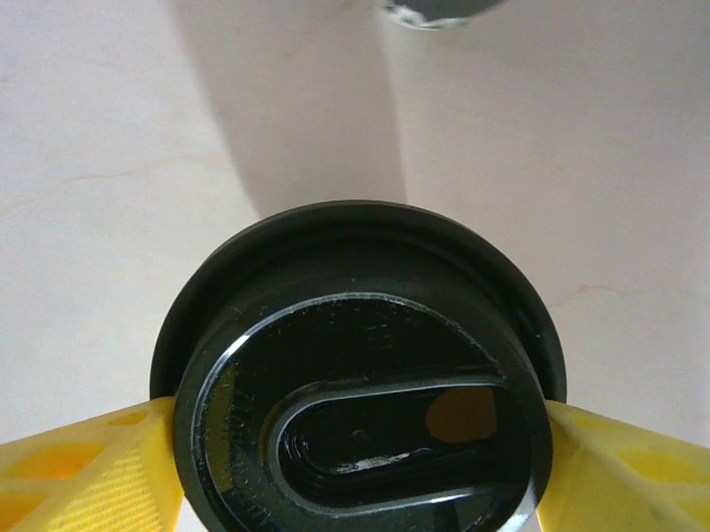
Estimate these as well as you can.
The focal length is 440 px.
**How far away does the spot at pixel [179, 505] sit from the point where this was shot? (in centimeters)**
8.6

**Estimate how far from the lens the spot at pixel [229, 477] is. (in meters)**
0.088

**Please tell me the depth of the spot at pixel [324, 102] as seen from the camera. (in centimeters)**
18.0

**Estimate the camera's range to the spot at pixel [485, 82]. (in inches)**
7.1

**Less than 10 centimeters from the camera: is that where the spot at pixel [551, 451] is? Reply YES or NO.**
YES

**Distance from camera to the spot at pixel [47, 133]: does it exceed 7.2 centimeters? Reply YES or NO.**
YES

